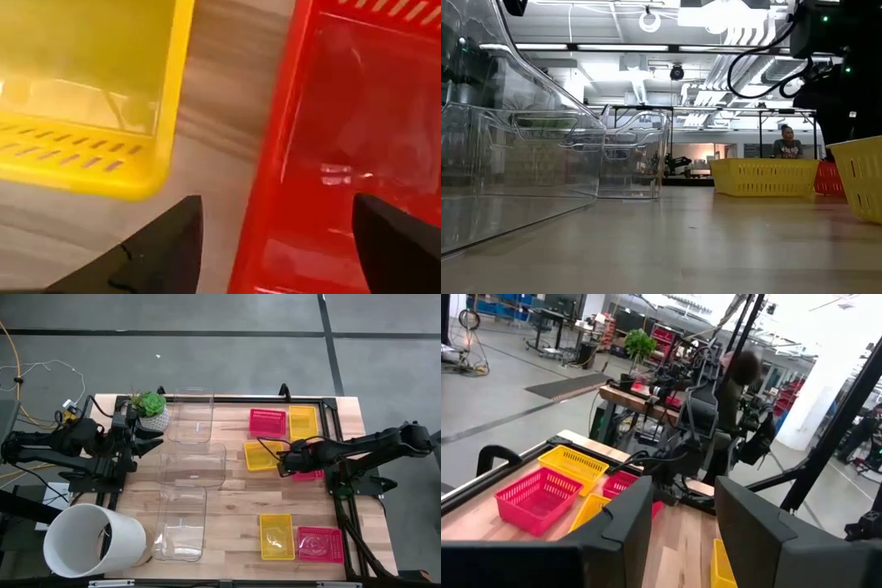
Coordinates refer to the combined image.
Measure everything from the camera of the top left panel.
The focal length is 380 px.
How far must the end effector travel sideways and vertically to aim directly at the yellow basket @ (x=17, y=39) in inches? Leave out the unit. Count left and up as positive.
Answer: [4.5, 1.6]
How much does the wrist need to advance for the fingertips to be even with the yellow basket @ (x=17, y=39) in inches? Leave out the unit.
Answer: 3.1
